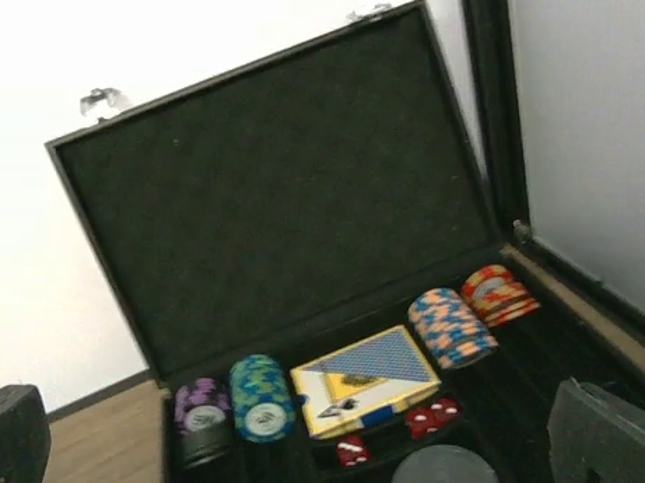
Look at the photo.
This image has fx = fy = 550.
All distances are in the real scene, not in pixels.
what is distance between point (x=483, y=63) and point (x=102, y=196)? 325mm
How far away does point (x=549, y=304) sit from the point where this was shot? 391mm
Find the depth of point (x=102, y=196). 390mm
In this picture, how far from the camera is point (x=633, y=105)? 359mm
